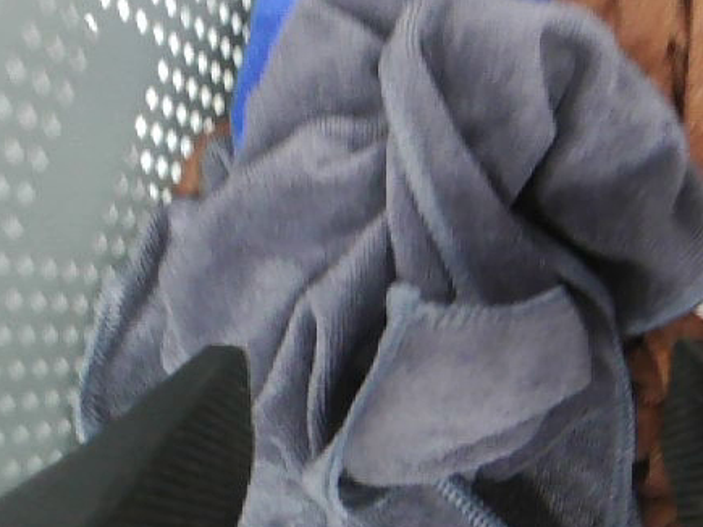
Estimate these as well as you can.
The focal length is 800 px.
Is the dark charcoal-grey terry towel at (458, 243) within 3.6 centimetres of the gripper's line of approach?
Yes.
